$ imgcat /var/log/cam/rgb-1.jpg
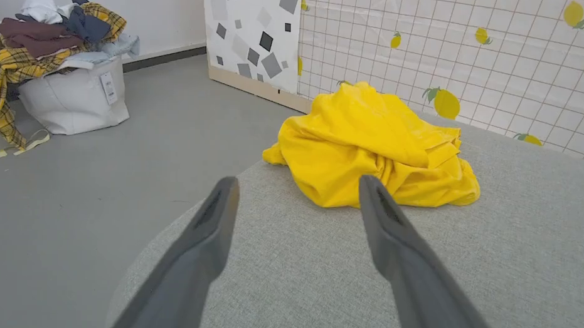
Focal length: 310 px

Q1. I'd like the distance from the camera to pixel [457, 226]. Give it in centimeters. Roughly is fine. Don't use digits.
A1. Twenty-nine centimetres

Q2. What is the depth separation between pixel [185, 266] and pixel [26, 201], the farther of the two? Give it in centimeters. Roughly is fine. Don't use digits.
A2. Seventy-five centimetres

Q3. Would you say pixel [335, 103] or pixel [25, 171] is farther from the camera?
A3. Pixel [25, 171]

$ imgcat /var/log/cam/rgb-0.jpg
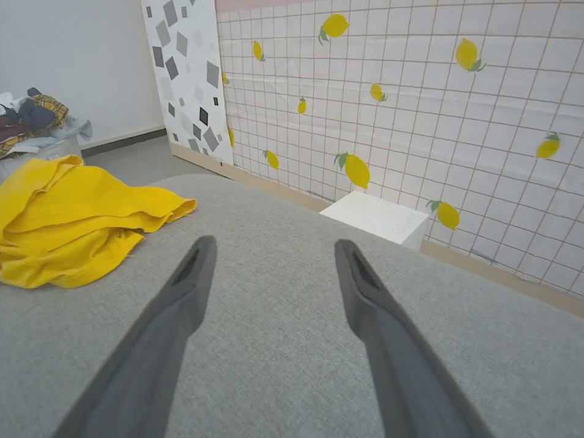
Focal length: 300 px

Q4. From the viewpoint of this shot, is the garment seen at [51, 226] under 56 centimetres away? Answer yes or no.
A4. Yes

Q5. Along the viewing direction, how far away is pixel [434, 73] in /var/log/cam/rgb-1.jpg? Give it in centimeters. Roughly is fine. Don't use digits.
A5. Ninety-five centimetres

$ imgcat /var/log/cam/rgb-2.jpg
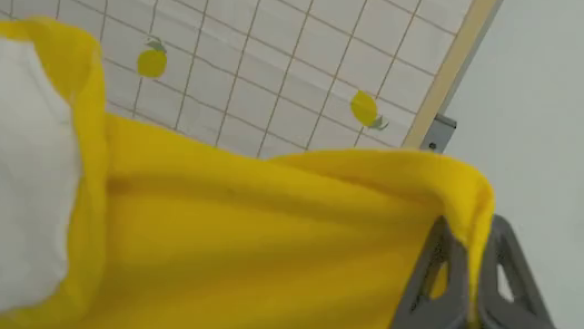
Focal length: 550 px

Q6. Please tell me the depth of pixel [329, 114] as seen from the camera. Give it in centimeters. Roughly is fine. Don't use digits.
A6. Sixty-four centimetres

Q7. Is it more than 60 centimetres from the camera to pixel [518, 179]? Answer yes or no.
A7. Yes

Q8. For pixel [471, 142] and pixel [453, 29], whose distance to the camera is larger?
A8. Pixel [471, 142]

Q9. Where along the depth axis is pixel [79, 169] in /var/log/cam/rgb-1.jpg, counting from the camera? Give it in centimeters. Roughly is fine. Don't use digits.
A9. Ninety-five centimetres

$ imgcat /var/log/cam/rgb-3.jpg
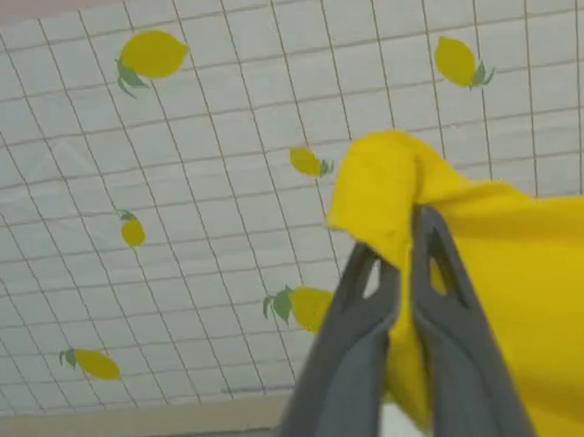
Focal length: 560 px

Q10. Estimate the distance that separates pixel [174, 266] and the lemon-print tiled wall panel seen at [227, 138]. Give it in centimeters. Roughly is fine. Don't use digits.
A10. Twenty centimetres

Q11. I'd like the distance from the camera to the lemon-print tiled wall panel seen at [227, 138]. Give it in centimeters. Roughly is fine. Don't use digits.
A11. Sixty-three centimetres

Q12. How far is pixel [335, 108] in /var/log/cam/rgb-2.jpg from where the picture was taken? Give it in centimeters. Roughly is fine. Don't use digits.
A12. Sixty-four centimetres

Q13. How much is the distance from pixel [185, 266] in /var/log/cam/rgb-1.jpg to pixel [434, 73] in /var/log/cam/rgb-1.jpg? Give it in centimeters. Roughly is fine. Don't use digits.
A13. One hundred four centimetres

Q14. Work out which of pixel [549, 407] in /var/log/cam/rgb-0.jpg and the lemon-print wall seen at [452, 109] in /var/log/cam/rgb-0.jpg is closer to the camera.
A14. Pixel [549, 407] in /var/log/cam/rgb-0.jpg

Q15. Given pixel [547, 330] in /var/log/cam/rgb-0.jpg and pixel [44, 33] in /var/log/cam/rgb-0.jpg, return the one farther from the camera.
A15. Pixel [44, 33] in /var/log/cam/rgb-0.jpg

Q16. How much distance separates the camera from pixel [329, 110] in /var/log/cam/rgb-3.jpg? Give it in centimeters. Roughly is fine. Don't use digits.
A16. Fifty-nine centimetres

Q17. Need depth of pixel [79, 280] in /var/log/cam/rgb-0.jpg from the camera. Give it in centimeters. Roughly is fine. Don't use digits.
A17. Twenty-five centimetres

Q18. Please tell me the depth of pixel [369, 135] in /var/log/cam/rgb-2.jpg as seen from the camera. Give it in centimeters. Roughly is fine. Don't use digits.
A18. Sixty-four centimetres

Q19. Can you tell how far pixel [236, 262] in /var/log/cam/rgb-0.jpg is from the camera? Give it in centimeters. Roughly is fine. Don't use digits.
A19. Twenty-eight centimetres

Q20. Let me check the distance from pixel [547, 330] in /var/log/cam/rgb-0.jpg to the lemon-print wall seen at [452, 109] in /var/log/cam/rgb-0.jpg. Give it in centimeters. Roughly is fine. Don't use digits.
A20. Fifty-five centimetres

